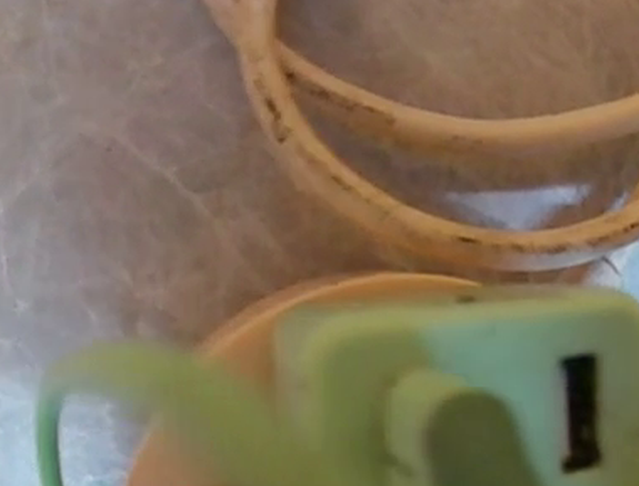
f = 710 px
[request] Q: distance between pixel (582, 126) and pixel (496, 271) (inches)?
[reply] 1.4 inches
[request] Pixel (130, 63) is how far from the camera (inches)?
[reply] 5.6 inches
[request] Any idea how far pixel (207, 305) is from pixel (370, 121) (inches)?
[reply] 2.0 inches
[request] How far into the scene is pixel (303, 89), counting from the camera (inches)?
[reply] 5.6 inches
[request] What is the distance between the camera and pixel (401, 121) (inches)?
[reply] 5.6 inches
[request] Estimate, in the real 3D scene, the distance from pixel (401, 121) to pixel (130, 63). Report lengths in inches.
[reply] 2.3 inches
